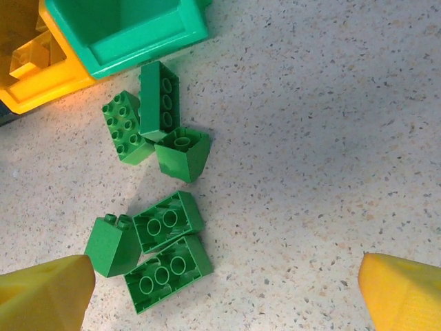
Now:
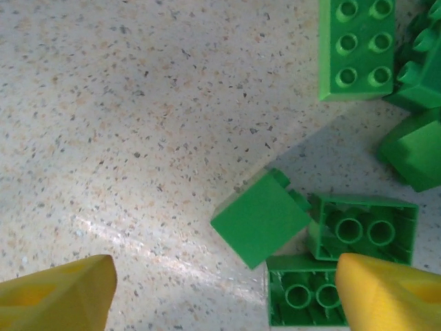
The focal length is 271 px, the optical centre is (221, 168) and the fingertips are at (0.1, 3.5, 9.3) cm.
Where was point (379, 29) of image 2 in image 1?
[125, 120]
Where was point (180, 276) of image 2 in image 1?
[106, 312]
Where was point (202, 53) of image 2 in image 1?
[81, 177]
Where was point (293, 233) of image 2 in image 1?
[116, 243]
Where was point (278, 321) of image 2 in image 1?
[140, 308]
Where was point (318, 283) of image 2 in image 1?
[152, 269]
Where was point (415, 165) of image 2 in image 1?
[173, 169]
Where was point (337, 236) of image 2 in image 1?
[149, 233]
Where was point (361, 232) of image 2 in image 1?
[160, 224]
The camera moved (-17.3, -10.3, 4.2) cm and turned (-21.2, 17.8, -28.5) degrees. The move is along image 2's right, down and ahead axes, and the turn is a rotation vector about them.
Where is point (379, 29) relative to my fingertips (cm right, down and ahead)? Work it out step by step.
In image 1: (125, 120)
Lens distortion: small
Without the rotation = (125, 120) rotated by (21.2, -17.8, 28.5) degrees = (67, -101)
Parallax in x = 67 - 379 = -312 px
Pixels from centre = 67 - 221 = -154 px
Depth = (focal length × move right - pixels from centre × move ahead) / parallax = (271 × (-17.3) - (-154) × 4.2) / (-312) = (-4688.3 - (-646.8)) / (-312) = -4041.5 / (-312) = 13.0 cm
Right of the camera = (x - centre x) × depth / focal length = (379 - 221) × 13.0 / 271 = 7.6 cm
Down from the camera = (y - centre y) × depth / focal length = (29 - 168) × 13.0 / 271 = -6.7 cm
From the fingertips = (right, down, depth) - fingertips = (7.6, -6.7, 13.0) - (0.1, 3.5, 9.3) = (7.5, -10.2, 3.7) cm
Between the fingers? no
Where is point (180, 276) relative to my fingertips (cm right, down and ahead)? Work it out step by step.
In image 1: (106, 312)
Lens distortion: small
Without the rotation = (106, 312) rotated by (21.2, -17.8, 28.5) degrees = (-36, 120)
Parallax in x = -36 - 180 = -216 px
Pixels from centre = -36 - 221 = -257 px
Depth = (focal length × move right - pixels from centre × move ahead) / parallax = (271 × (-17.3) - (-257) × 4.2) / (-216) = (-4688.3 - (-1079.4)) / (-216) = -3608.9 / (-216) = 16.7 cm
Right of the camera = (x - centre x) × depth / focal length = (180 - 221) × 16.7 / 271 = -2.5 cm
Down from the camera = (y - centre y) × depth / focal length = (276 - 168) × 16.7 / 271 = 6.7 cm
From the fingertips = (right, down, depth) - fingertips = (-2.5, 6.7, 16.7) - (0.1, 3.5, 9.3) = (-2.6, 3.2, 7.4) cm
Between the fingers? no
